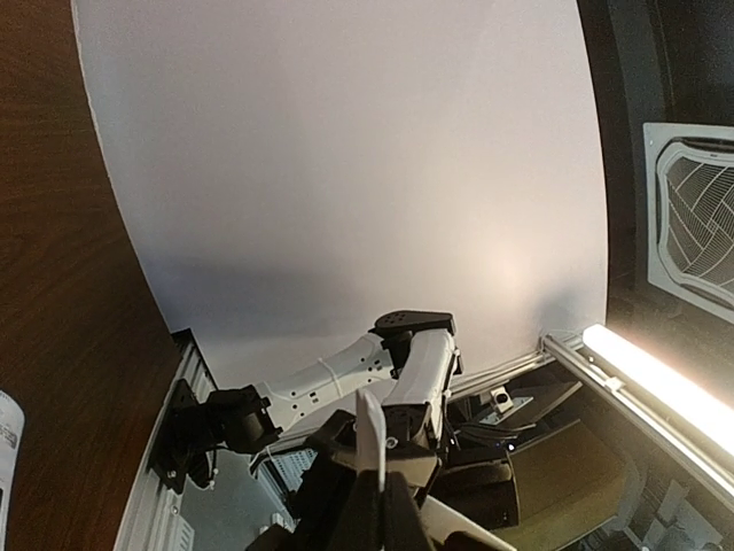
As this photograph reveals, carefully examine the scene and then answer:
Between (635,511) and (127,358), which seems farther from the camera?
(635,511)

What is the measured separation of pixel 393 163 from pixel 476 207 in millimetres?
183

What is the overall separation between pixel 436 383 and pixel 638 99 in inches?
61.42

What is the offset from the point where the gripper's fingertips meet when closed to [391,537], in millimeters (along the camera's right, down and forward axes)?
(2, -6, -30)

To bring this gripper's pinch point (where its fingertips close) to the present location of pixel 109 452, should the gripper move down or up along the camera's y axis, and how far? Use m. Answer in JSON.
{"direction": "down", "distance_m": 0.122}

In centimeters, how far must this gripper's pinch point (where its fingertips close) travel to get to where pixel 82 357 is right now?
39.3

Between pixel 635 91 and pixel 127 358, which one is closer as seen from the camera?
pixel 127 358

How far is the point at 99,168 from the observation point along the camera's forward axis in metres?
0.455

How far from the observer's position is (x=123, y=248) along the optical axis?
492 mm

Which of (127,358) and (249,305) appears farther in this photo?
(249,305)

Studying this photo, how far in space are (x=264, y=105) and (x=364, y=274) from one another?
0.348 metres

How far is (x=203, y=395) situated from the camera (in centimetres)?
63.6

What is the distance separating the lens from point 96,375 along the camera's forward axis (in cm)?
34.3

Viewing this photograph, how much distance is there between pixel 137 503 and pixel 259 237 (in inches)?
17.93

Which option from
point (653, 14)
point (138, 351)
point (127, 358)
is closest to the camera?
point (127, 358)

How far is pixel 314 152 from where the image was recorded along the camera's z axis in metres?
0.612

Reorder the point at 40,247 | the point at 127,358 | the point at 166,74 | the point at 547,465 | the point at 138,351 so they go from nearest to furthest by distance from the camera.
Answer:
the point at 40,247
the point at 127,358
the point at 138,351
the point at 166,74
the point at 547,465

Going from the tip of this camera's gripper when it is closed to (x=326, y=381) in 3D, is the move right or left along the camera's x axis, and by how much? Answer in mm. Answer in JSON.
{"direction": "left", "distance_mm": 69}

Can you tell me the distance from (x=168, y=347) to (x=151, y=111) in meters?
0.389

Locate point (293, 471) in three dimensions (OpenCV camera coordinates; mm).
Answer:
(-216, 475, 907)

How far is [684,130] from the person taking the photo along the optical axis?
1.046 meters

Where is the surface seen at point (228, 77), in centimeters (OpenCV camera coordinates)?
(-24.1, -34.1, 53.5)

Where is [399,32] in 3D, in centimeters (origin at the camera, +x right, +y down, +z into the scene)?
(4.0, -44.1, 57.0)

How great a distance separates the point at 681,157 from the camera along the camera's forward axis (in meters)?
1.098

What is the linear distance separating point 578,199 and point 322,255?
1.856 ft

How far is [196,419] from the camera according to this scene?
46.7cm

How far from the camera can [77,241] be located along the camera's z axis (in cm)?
37.1
